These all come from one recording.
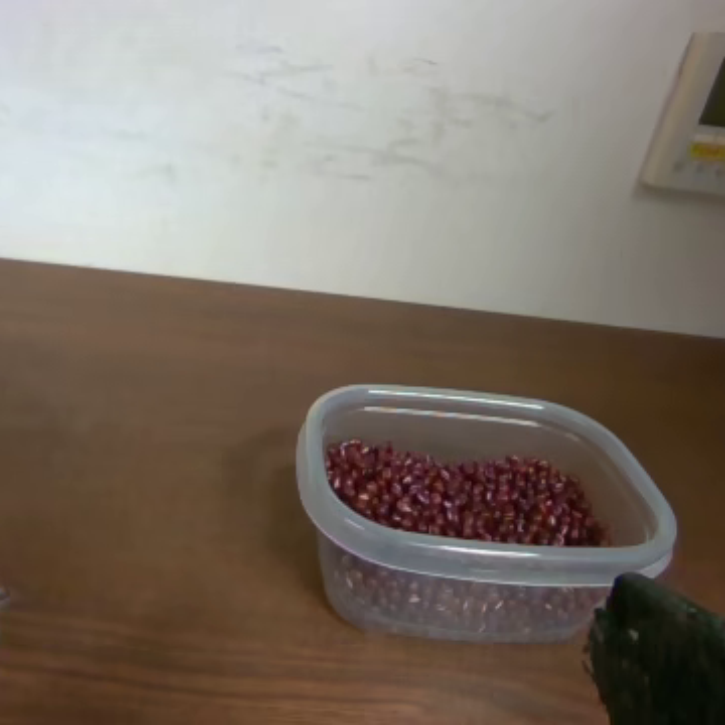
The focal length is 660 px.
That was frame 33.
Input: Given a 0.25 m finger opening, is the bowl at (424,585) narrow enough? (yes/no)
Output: yes
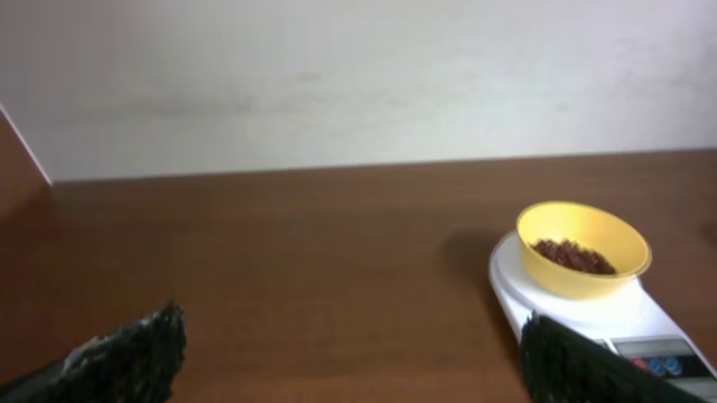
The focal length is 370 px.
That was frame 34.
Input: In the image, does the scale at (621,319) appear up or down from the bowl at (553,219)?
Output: down
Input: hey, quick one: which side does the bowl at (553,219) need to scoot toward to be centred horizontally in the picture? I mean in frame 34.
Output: left
